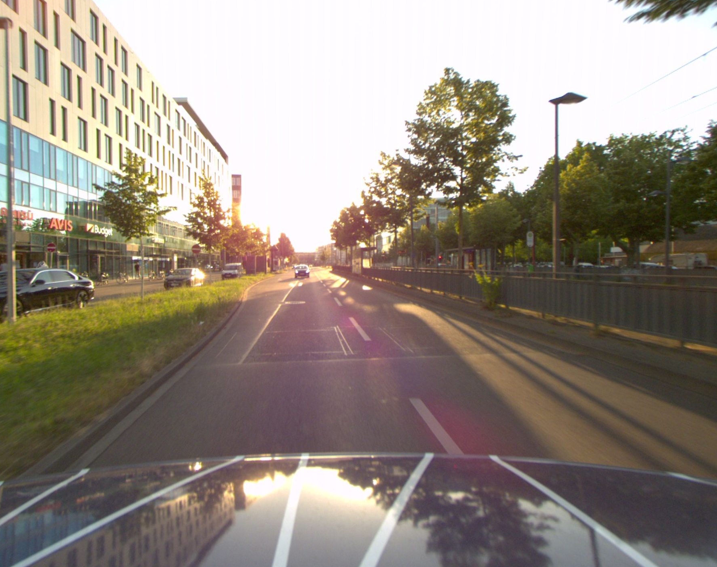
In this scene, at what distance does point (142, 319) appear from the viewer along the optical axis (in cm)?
918

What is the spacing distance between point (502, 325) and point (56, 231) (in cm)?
3095

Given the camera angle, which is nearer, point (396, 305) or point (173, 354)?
point (173, 354)

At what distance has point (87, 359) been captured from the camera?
17.8 ft

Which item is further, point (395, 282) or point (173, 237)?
point (173, 237)

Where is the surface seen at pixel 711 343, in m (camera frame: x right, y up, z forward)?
(4.21, -0.71, 5.18)

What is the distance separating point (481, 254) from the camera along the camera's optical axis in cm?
3917

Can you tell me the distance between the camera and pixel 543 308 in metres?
8.31

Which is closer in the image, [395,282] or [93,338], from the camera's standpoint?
[93,338]

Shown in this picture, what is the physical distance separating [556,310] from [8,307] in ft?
43.3

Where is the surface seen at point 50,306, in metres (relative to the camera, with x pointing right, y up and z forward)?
(-8.41, -0.64, 8.90)

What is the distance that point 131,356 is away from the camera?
219 inches

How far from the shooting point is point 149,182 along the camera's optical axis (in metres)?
11.4

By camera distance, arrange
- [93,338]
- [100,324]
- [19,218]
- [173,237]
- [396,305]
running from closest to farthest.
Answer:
1. [93,338]
2. [100,324]
3. [396,305]
4. [19,218]
5. [173,237]

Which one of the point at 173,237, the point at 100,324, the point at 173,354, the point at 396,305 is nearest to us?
the point at 173,354

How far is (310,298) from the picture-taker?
55.3ft

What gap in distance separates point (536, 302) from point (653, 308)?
266cm

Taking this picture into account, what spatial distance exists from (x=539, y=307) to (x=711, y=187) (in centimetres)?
2557

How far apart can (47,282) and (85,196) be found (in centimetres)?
2369

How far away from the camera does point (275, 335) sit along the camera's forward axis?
8448 millimetres

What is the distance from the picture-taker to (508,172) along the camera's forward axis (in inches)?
530

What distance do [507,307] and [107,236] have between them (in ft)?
114

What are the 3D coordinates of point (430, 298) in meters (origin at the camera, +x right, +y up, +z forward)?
(2.66, -0.55, 14.94)
